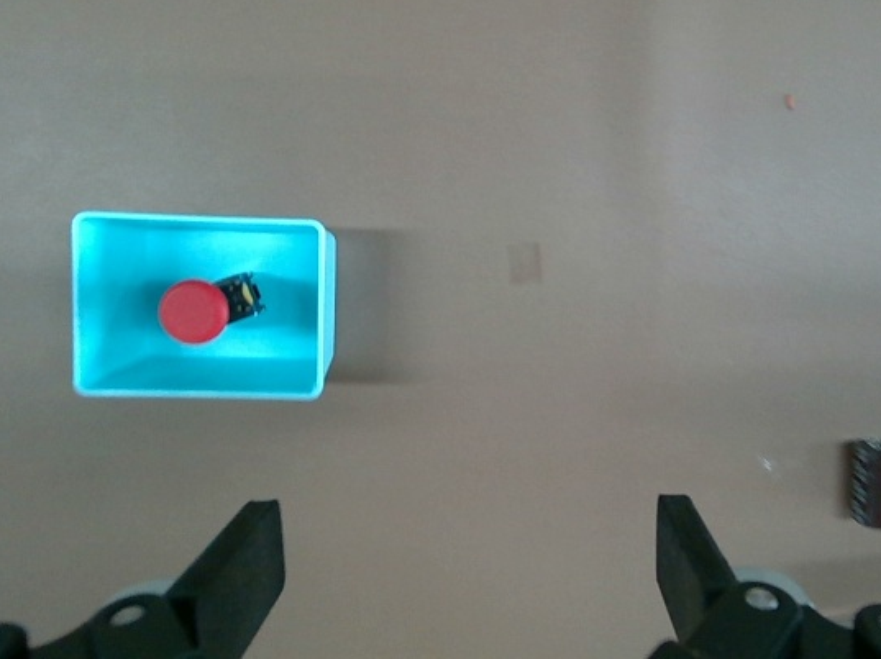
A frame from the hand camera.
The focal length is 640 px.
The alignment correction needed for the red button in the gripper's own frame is 17.5 cm left and 2.5 cm up.
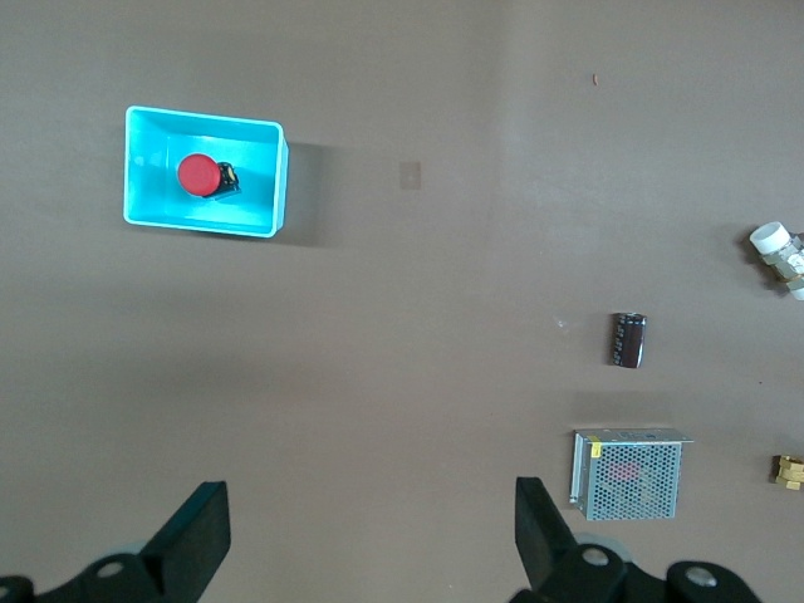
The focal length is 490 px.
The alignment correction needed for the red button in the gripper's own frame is 18.1 cm left and 16.1 cm up.
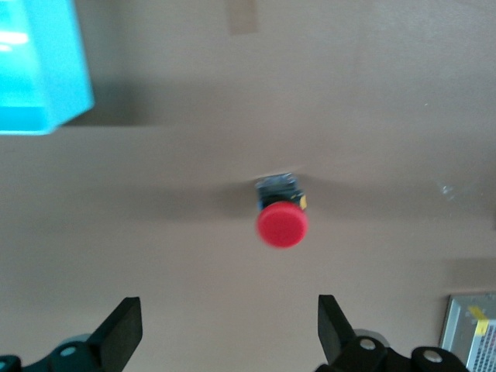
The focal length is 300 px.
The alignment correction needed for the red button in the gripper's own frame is 3.5 cm right and 3.2 cm up.
